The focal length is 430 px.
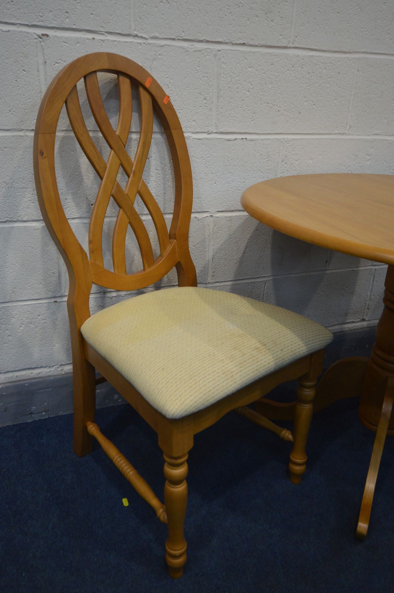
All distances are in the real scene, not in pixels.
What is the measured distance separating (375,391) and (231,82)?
3.42ft

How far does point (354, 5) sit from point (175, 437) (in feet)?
4.39

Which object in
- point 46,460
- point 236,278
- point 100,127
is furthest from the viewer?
point 236,278

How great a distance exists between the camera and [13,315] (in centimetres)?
126

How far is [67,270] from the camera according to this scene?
1.06 m

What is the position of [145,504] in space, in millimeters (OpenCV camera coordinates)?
(-133, 542, 1107)

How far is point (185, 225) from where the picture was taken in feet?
3.92

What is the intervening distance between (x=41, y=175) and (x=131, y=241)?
1.34 feet

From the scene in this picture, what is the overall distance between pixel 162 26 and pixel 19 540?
4.35ft

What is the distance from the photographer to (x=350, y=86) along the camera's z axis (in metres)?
1.37

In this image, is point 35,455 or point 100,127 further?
point 35,455

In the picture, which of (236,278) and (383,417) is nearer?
(383,417)

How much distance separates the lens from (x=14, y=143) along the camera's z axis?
1089 millimetres

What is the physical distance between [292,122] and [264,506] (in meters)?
1.12

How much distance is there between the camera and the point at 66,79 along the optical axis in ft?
3.08

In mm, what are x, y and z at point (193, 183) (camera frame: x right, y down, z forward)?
(-9, -343, 1293)

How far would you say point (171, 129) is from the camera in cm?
114

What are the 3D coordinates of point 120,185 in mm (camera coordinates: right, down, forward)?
(-201, -291, 1112)

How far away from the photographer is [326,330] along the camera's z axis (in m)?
1.03

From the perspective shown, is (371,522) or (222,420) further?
(222,420)

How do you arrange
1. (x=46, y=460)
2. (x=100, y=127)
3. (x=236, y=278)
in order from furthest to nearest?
(x=236, y=278) → (x=46, y=460) → (x=100, y=127)

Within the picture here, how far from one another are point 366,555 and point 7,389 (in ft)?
3.58

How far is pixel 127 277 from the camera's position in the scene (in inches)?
44.4
